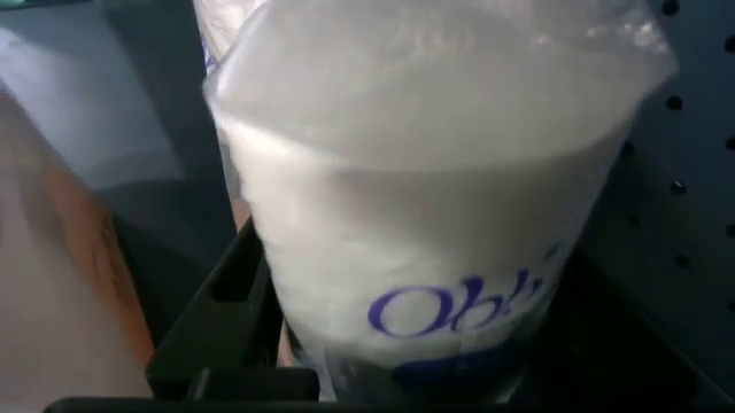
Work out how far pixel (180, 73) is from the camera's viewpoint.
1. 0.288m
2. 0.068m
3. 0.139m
1. 0.288m
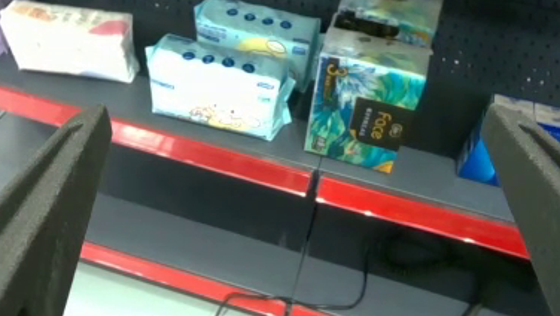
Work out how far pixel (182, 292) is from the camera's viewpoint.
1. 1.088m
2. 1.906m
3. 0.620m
1. 1.088m
